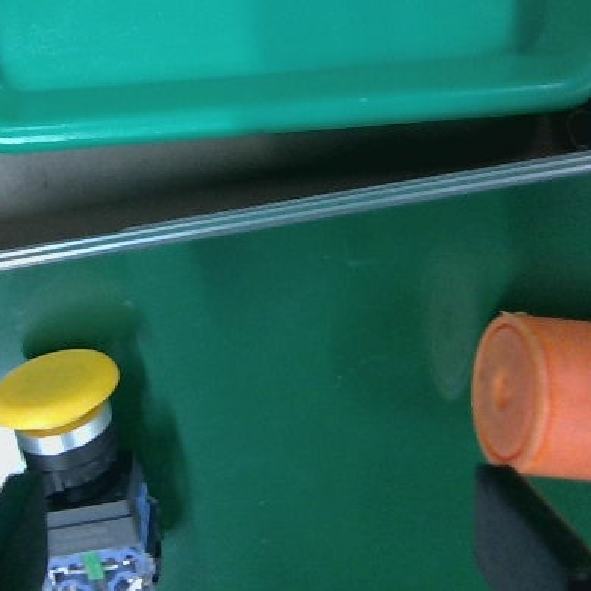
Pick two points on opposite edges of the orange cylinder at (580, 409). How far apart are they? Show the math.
Actual size ≈ 4.5 cm
Edge pixels: (574, 477), (589, 323)
Size in the image = √((589 - 574)² + (477 - 323)²) = 155 px
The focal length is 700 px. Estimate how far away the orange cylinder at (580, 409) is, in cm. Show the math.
Distance from the camera = focal length × actual size / size in the image = 700 × 4.5 / 155 = 20.3 cm
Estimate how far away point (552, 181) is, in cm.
21.3
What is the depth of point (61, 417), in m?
0.203
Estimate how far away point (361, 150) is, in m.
0.279
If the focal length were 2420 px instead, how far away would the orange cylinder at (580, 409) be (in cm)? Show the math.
Distance from the camera = focal length × actual size / size in the image = 2420 × 4.5 / 155 = 70.3 cm
